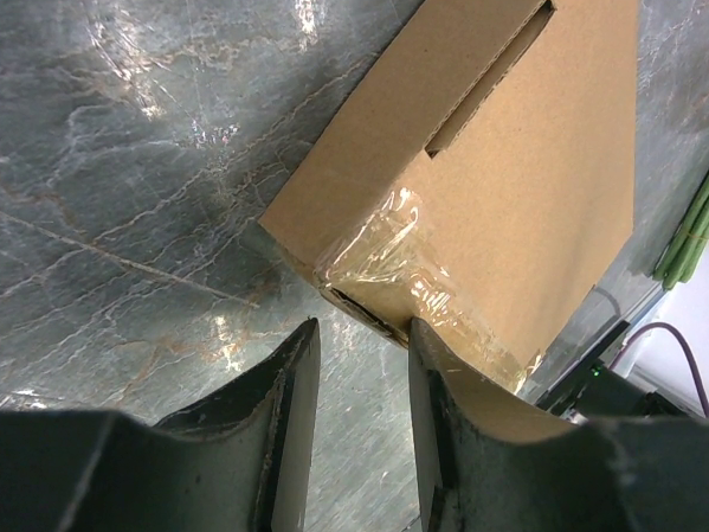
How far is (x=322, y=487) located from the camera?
23.8 cm

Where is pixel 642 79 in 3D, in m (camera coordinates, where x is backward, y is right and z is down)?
(-0.253, 0.161, -0.104)

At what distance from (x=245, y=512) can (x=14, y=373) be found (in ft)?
0.253

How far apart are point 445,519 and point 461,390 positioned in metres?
0.022

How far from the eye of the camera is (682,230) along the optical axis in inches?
20.02

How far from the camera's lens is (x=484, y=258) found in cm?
15.9

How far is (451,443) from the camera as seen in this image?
71 millimetres

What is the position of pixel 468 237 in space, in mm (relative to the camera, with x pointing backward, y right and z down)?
(-146, 36, -9)

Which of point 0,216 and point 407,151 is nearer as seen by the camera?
point 0,216

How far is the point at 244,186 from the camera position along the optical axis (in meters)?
0.121

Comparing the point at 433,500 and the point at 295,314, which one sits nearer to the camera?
the point at 433,500

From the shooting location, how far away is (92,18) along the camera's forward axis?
3.31 inches

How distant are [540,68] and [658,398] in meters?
0.477

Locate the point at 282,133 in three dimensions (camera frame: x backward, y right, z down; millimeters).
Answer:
(-121, -19, -34)

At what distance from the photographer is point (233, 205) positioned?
12.2 centimetres

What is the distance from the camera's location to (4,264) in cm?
9.4

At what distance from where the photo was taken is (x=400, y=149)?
0.116 metres

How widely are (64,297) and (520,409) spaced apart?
99mm

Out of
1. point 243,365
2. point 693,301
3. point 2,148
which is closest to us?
point 2,148

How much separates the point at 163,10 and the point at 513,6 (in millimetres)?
81

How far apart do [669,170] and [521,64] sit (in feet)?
1.121

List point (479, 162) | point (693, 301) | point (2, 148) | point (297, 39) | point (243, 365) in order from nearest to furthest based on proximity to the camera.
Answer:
1. point (2, 148)
2. point (297, 39)
3. point (479, 162)
4. point (243, 365)
5. point (693, 301)

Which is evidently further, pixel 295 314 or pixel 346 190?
pixel 295 314
